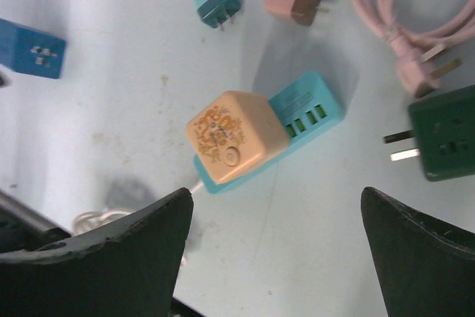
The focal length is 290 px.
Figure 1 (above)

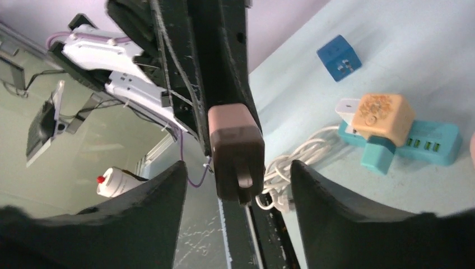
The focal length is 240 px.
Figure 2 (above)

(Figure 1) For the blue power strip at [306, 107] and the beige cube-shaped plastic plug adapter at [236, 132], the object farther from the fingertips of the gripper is the blue power strip.
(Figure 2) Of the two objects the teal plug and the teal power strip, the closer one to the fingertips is the teal plug.
